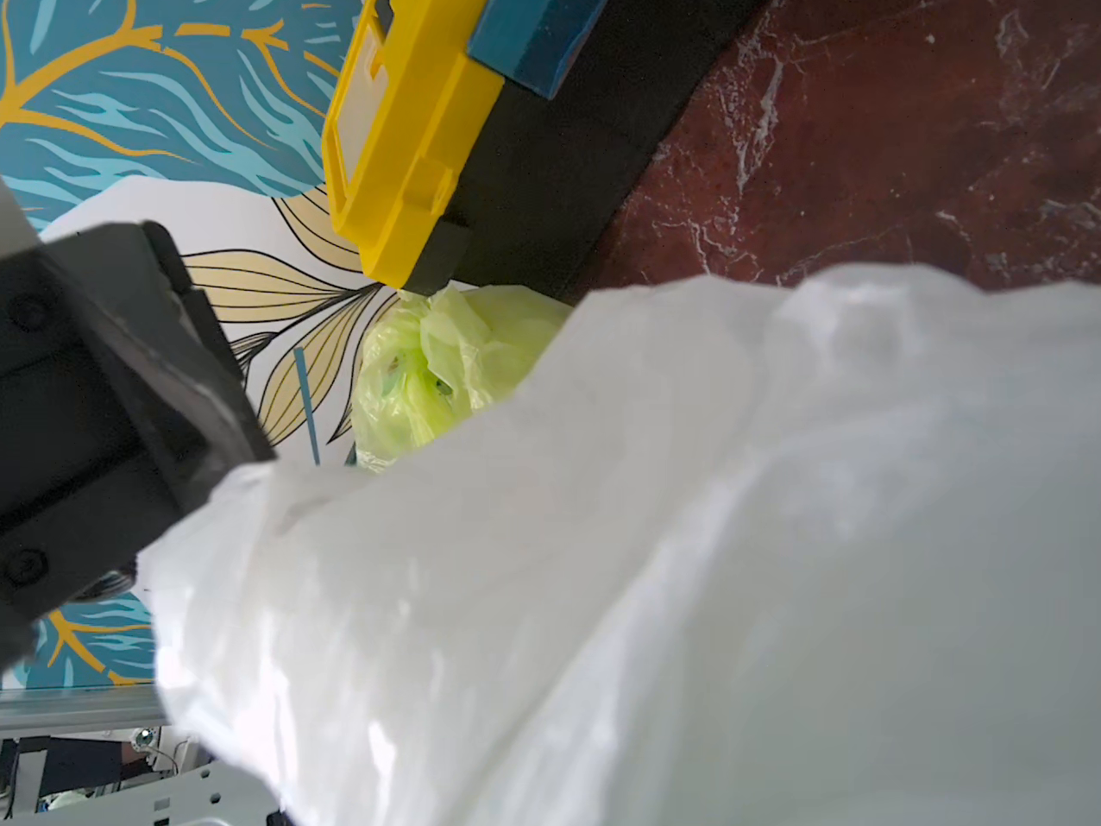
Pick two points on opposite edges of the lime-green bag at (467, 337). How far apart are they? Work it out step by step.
Real size ≈ 14.9 cm
Edges: (351, 408), (539, 294)
Size in the image = √((539 − 351)² + (408 − 294)²) = 220 px
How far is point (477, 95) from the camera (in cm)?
31.8
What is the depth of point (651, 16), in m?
0.322
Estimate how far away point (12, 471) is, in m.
0.124
